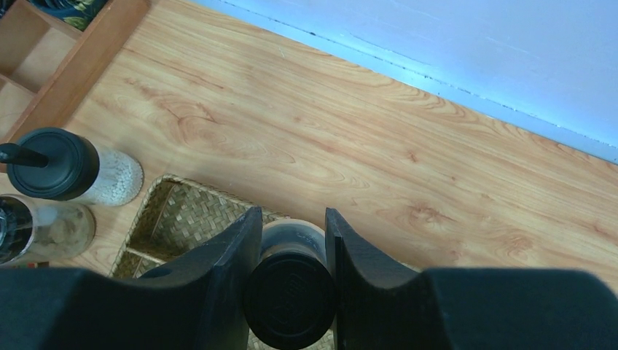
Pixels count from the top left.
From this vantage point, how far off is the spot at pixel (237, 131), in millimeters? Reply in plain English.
In camera coordinates, the spot at pixel (237, 131) has a depth of 383 millimeters.

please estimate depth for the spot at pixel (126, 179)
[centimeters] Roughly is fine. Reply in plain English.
The spot at pixel (126, 179) sits 34 centimeters from the camera.

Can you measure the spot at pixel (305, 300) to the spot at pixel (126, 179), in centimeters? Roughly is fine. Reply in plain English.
The spot at pixel (305, 300) and the spot at pixel (126, 179) sit about 31 centimeters from each other.

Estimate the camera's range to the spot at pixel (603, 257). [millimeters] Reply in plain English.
The distance between the lens and the spot at pixel (603, 257) is 377 millimeters.

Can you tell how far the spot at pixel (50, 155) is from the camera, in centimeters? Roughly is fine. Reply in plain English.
The camera is separated from the spot at pixel (50, 155) by 26 centimeters.

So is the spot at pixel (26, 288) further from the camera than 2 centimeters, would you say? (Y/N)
Y

